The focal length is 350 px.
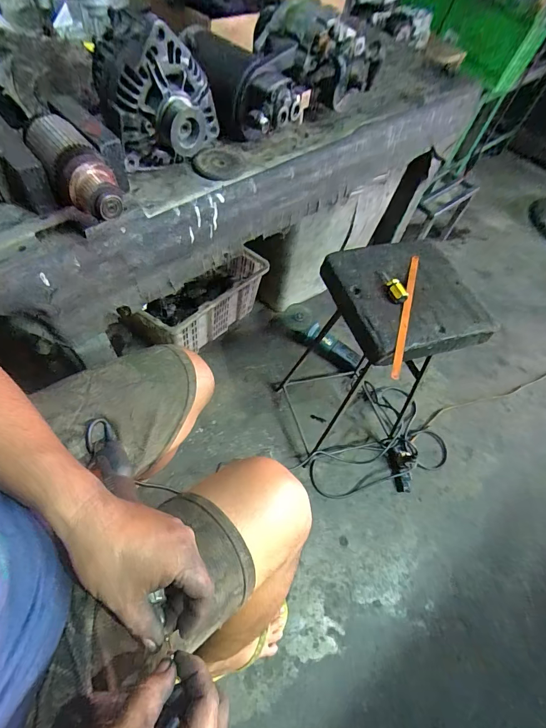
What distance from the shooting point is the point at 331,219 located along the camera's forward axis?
1031 mm

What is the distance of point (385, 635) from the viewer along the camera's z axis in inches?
28.39

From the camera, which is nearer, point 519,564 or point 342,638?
point 342,638

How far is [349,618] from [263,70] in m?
1.079

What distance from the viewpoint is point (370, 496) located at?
35.37 inches

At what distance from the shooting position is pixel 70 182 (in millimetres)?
453

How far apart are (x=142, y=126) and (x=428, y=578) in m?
1.071

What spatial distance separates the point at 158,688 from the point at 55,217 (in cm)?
55.8

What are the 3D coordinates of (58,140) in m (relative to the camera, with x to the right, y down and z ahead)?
(-0.269, -0.266, 0.462)

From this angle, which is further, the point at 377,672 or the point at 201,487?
the point at 377,672

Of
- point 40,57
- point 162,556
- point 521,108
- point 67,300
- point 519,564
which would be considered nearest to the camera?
point 162,556

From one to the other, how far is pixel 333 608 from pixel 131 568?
0.690 meters

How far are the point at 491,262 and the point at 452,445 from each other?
2.979ft

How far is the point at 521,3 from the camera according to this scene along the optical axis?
56.06 inches

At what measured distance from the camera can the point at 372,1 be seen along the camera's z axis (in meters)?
1.212

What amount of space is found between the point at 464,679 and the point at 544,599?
11.73 inches

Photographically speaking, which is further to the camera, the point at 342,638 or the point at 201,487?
the point at 342,638

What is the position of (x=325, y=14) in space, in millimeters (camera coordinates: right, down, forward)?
(83, -584, 718)

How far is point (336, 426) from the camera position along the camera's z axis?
1027mm

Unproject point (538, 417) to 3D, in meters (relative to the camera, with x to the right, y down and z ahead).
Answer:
(0.824, 0.192, 1.145)

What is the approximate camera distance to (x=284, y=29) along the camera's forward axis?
740 mm

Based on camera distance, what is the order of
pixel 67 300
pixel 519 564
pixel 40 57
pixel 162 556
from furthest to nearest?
1. pixel 519 564
2. pixel 40 57
3. pixel 67 300
4. pixel 162 556

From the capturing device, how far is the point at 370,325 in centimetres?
61.1
